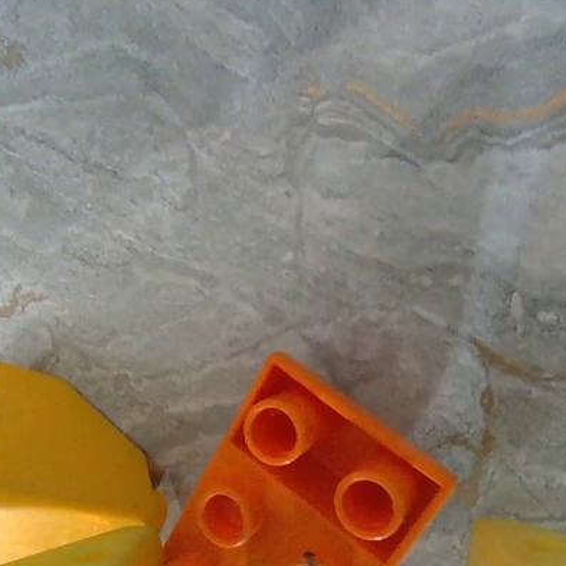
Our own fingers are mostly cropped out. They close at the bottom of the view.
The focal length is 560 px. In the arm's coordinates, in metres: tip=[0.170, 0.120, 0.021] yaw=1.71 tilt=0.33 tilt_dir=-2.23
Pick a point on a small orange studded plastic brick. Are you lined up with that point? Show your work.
Small orange studded plastic brick: pixel (313, 500)
Spot straight below the gripper: (316, 549)
Offset right in the image ≈ 0.001 m
Offset up in the image ≈ 0.011 m
Image right, in the arm's axes = (cos(yaw), sin(yaw)) = (cos(1.71), sin(1.71)) = (-0.139, 0.990)
Image up, in the arm's axes = (-sin(yaw), cos(yaw)) = (-0.990, -0.139)
Move = offset right × image right + offset up × image up = 0.001 × (-0.139, 0.990) + 0.011 × (-0.990, -0.139) = (-0.011, -0.001) m
Goal = tip + move = (0.170, 0.120) + (-0.011, -0.001) = (0.159, 0.119) m
Distance to move = √((-0.011)² + (-0.001)²) = 0.011 m
Lined up (within 0.02 m)? 0.011 < 0.02, so yes
